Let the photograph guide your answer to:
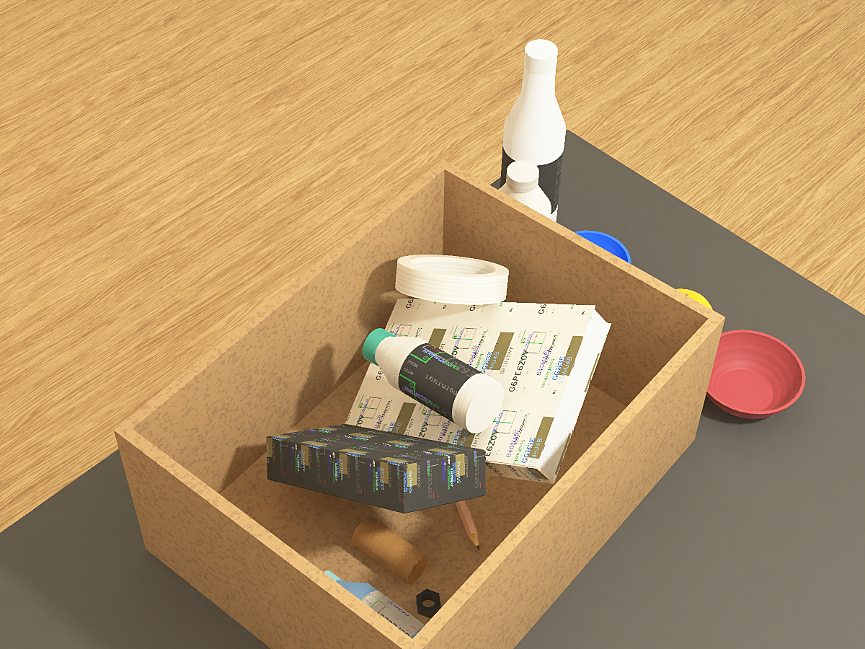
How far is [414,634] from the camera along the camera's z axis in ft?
3.58

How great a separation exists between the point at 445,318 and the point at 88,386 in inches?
53.86

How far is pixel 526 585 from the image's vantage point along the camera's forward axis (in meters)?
1.08

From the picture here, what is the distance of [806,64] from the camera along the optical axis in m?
3.07

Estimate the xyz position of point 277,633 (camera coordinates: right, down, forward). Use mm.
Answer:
(-123, 244, 1109)

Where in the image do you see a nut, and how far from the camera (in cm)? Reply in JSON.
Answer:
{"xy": [427, 596], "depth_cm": 116.5}

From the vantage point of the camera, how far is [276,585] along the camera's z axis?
1043 mm

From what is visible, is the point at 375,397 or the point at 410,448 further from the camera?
the point at 375,397

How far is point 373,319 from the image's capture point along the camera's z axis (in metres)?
1.31

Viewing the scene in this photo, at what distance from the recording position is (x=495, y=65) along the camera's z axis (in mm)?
3060

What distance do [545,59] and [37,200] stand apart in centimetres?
173.5

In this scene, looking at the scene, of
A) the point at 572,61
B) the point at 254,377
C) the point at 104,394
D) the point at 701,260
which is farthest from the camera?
the point at 572,61

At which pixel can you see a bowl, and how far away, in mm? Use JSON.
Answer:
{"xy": [755, 375], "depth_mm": 1329}

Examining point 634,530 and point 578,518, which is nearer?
point 578,518

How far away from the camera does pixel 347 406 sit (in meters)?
1.30

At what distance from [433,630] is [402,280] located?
357 millimetres

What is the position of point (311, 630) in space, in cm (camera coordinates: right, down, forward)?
(-9.1, 23.0, 105.2)

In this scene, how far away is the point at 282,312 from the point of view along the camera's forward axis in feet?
3.83

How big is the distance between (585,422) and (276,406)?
284mm
